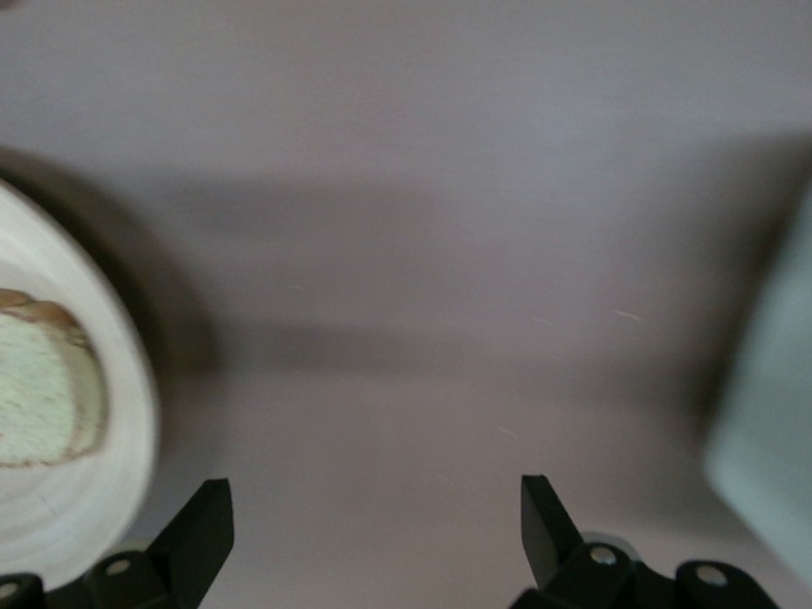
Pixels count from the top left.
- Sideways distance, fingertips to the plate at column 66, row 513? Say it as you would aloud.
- Left by twenty-one centimetres
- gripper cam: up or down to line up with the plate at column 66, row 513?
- Down
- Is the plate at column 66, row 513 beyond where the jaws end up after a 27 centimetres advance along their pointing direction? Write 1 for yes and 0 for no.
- 0
